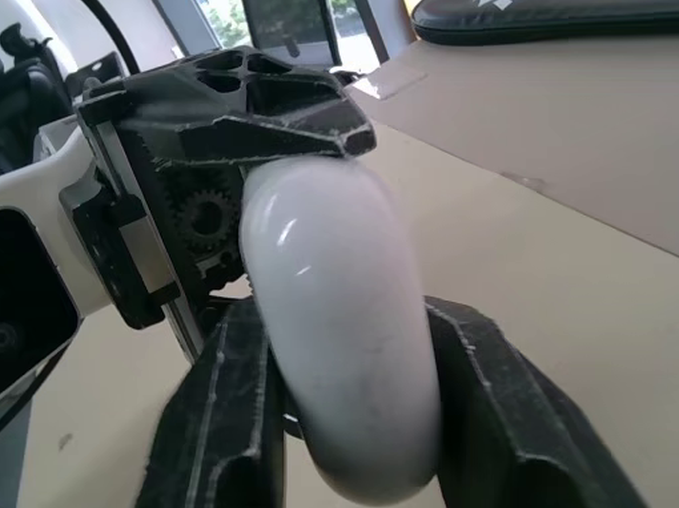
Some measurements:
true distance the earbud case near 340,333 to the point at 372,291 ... 0.006 meters
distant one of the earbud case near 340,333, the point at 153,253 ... the point at 153,253
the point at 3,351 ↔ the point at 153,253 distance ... 0.043 meters
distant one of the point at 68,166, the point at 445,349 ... the point at 68,166
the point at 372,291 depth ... 0.063 meters
